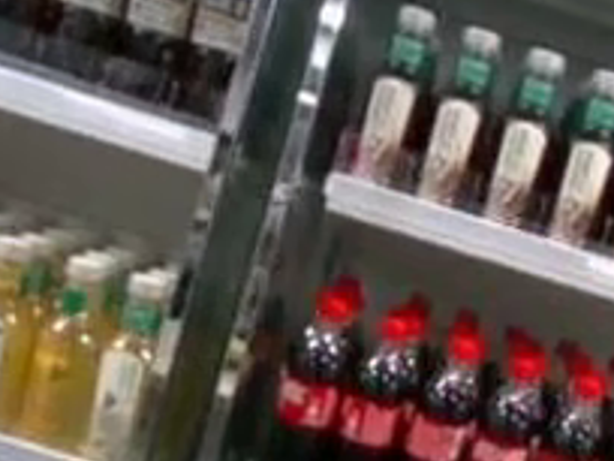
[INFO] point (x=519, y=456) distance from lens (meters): 1.007
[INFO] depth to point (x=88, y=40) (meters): 1.116
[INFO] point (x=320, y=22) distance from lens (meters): 0.928
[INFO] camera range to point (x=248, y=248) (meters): 0.962
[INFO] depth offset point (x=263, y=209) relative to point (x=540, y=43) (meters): -0.279
